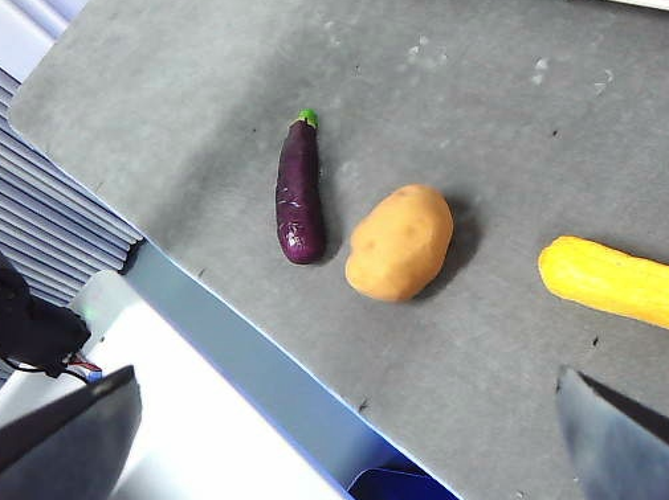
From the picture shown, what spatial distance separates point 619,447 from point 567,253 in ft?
0.90

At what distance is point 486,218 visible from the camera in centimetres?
43.9

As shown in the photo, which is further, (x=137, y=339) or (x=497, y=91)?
(x=137, y=339)

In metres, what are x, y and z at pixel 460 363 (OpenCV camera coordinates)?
(0.085, 0.077, 0.401)

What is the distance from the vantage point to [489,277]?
418 millimetres

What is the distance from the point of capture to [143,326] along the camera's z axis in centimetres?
55.5

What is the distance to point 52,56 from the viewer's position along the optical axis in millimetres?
886

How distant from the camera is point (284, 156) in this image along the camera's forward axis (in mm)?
525

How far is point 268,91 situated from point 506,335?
36.6cm

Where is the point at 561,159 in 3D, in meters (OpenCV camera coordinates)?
(0.164, -0.066, 0.430)

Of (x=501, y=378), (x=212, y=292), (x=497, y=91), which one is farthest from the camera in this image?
(x=212, y=292)

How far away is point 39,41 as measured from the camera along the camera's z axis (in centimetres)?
135.0

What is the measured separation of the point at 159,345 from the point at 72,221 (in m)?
1.18

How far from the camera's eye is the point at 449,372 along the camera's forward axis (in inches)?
15.83

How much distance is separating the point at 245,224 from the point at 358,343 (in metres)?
0.18

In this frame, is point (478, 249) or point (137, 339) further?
point (137, 339)

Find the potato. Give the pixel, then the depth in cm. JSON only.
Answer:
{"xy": [402, 241], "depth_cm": 40.2}

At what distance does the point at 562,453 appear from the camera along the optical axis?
1.140 ft
